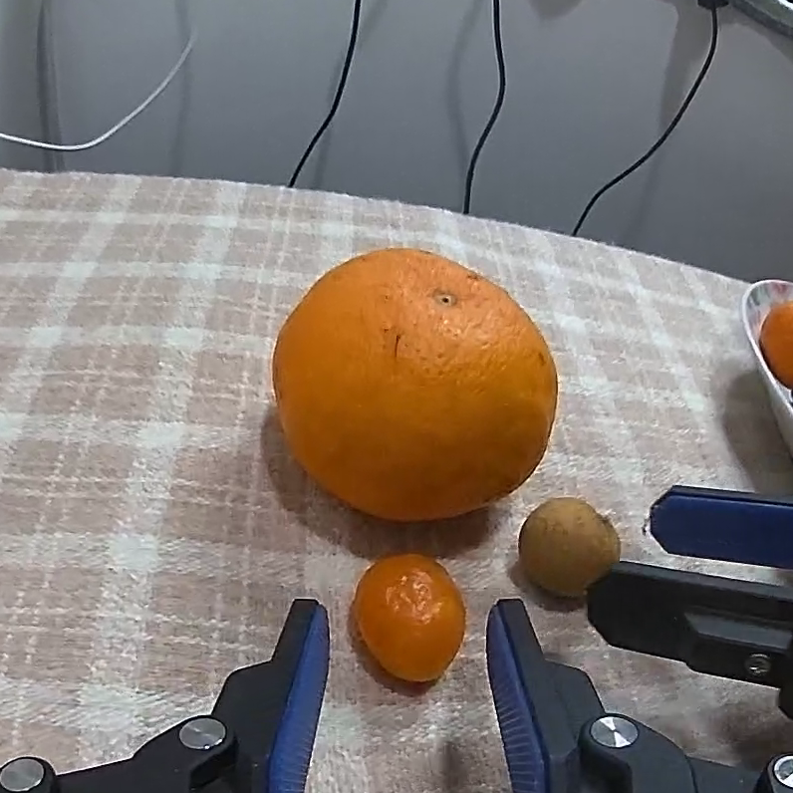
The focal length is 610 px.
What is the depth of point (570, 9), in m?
0.342
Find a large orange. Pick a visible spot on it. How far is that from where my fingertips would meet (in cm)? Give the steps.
Where the fingertips would meet: pixel (408, 620), depth ≈ 13.1 cm
Large orange: pixel (417, 389), depth ≈ 12.6 cm
Forward = object depth − fingertip depth = 12.6 − 13.1 = -0.5 cm
Right of the fingertips ≈ 0.2 cm
Down from the fingertips ≈ -5.0 cm
Distance = √(forward² + right² + down²) = √((-0.5)² + 0.2² + (-5.0)²) = 5.0 cm
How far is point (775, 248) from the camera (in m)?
0.518
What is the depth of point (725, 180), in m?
0.459
